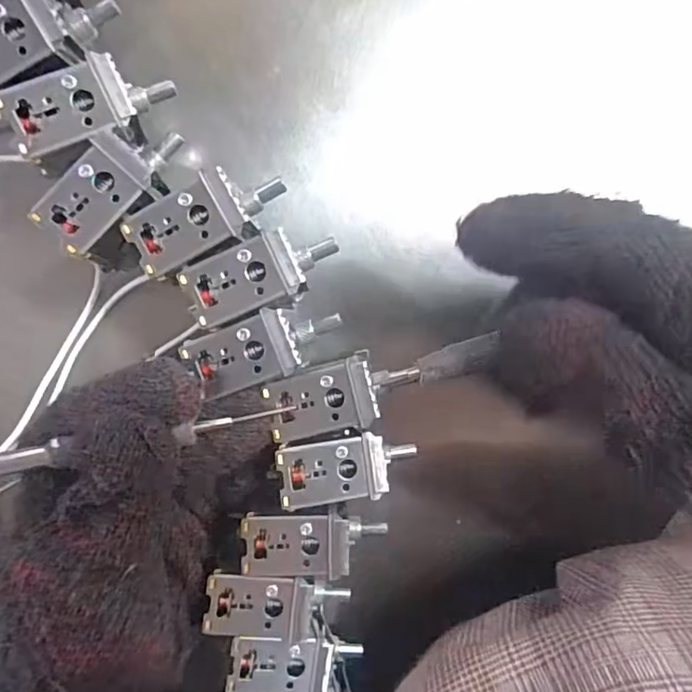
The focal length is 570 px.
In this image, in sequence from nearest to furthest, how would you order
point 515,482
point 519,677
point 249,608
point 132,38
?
point 519,677 < point 249,608 < point 515,482 < point 132,38

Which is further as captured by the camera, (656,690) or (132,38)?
(132,38)

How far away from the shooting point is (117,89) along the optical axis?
181 mm

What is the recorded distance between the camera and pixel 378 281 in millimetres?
253

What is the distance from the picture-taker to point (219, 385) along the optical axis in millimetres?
196

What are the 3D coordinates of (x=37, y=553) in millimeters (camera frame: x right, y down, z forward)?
(-94, 63, 173)

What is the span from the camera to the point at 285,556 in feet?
0.673

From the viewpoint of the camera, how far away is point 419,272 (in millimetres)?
249

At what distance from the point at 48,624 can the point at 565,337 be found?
176mm

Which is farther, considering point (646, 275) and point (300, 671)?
point (300, 671)

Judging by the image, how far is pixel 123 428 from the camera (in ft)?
0.546

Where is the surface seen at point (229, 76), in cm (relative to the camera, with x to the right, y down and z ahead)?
(-8.5, -19.4, 41.3)

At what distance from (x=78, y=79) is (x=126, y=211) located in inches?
1.66

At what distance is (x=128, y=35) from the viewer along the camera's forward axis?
381 millimetres

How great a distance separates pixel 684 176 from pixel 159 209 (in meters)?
0.293

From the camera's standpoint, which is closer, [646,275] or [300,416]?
[646,275]

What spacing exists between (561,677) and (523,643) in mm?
16

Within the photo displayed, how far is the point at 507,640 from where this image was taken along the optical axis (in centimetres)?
18.8

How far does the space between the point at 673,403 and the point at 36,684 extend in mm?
209

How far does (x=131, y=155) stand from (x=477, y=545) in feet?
0.756

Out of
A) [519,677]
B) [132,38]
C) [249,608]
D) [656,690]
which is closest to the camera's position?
[656,690]

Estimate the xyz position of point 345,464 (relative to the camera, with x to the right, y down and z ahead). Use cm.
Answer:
(0.0, 4.2, 20.3)

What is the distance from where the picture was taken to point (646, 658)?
0.165m
